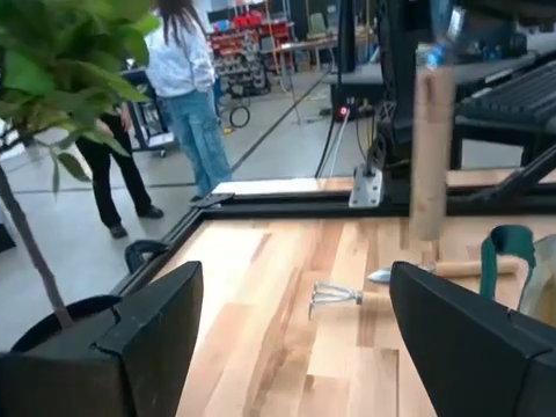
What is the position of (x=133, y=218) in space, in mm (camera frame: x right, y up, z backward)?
(-1152, -79, -2950)

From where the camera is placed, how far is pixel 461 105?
803 mm

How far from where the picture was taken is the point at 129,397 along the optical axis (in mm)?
62

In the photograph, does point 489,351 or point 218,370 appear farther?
point 218,370

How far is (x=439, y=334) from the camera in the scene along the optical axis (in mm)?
83

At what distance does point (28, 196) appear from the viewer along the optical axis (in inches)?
151.44

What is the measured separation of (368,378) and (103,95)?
0.334 metres

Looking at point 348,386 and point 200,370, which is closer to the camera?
point 348,386

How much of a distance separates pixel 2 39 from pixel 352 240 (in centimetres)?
49.6

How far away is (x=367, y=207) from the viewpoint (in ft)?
2.070

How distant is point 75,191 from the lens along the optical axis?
3.778 metres

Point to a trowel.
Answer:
[433, 268]

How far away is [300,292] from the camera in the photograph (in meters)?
0.492

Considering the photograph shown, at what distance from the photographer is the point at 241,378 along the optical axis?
384 millimetres

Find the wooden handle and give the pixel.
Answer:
[429, 151]

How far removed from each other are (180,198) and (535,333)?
317.1 cm

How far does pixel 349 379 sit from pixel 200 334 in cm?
18.5

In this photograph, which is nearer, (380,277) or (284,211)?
(380,277)

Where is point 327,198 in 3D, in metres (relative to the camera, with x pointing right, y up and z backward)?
(0.090, 0.018, -0.699)
